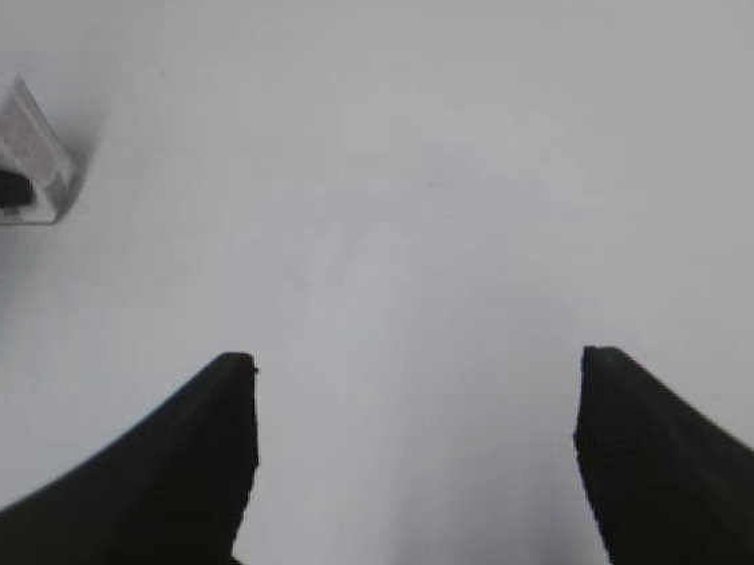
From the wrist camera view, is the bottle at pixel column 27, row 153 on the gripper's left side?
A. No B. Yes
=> B
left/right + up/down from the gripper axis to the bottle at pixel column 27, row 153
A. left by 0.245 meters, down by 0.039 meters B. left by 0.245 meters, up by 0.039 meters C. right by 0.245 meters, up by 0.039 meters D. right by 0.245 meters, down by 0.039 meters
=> A
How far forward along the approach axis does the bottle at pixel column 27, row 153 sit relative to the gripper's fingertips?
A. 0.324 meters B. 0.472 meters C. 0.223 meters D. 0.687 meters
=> A
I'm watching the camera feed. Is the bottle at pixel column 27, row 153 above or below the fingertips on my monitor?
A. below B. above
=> B
